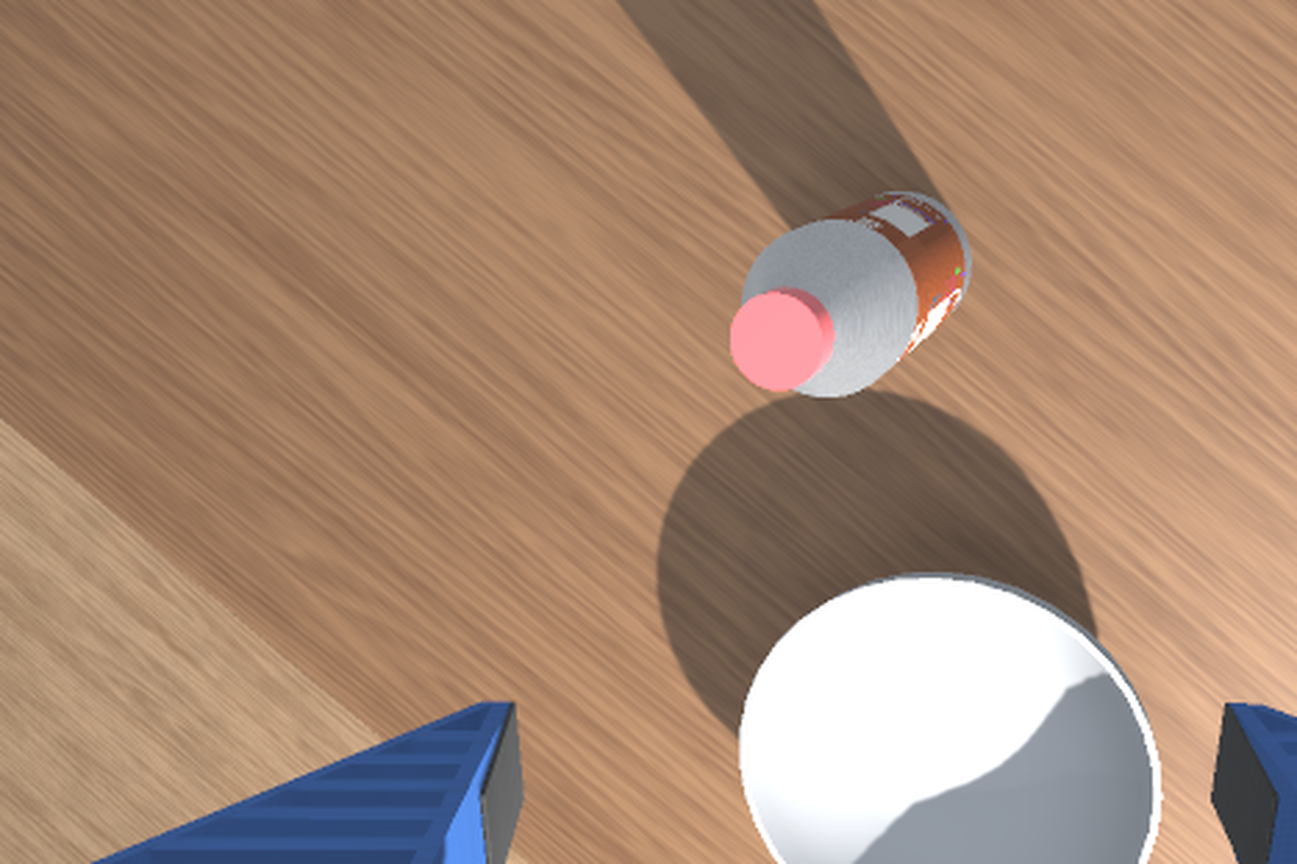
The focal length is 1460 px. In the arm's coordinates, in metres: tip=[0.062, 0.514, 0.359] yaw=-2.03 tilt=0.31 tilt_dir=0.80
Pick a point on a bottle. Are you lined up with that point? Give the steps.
Bottle: at (851, 295)
Where the gripper would land: (1133, 266)
Gap right in the picture ≈ -0.078 m
Gap up in the picture ≈ 0.007 m
Picture right, in the arm's axes = (cos(yaw), sin(yaw)) = (cos(-2.03), sin(-2.03)) = (-0.443, -0.896)
Picture up, in the arm's axes = (-sin(yaw), cos(yaw)) = (0.896, -0.443)
Move = gap right × picture right + gap up × picture up = -0.078 × (-0.443, -0.896) + 0.007 × (0.896, -0.443) = (0.041, 0.067) m
New position = tip + move = (0.062, 0.514) + (0.041, 0.067) = (0.103, 0.581) m
Distance to move = √(0.041² + 0.067²) = 0.079 m
Lined up (within 0.02 m)? 0.079 ≥ 0.02, so no
